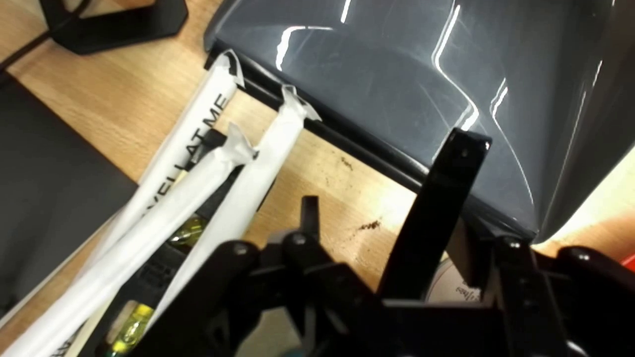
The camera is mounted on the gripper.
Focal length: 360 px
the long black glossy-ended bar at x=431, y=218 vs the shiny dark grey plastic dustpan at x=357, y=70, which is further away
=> the shiny dark grey plastic dustpan
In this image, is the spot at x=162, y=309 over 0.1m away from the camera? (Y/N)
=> Y
